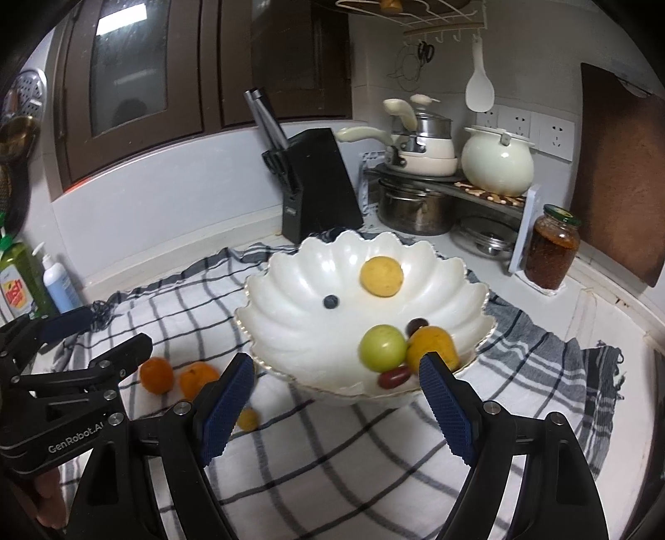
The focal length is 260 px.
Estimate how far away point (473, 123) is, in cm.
47.8
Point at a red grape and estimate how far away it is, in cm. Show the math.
Location: (393, 376)
Opposite edges: (378, 384), (410, 371)
Apparent span = √((410 − 378)² + (384 − 371)²) = 35 px
Real span ≈ 3.3 cm
Distance from the camera = focal length × real span ÷ apparent span = 260 × 3.3 ÷ 35 = 24.5 cm
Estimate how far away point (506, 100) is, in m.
0.37
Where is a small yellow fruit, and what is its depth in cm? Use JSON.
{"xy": [248, 418], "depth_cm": 20.5}
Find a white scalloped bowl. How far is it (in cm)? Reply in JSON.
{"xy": [291, 303], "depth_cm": 34.0}
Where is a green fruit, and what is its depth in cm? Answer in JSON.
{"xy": [382, 348], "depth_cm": 23.9}
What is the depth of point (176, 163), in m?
0.39
